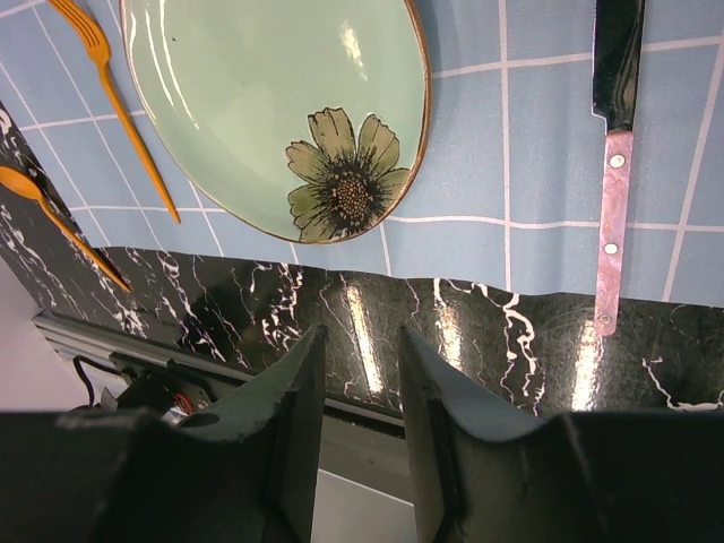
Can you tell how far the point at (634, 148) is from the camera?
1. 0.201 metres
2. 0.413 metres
1.
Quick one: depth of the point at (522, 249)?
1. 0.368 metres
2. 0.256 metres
2.
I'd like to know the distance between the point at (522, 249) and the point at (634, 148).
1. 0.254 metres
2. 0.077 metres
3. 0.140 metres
2.
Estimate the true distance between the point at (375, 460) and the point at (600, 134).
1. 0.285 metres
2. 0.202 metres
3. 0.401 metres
3.
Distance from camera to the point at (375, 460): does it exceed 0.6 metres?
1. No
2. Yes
1.
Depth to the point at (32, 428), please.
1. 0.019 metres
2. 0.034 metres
2.
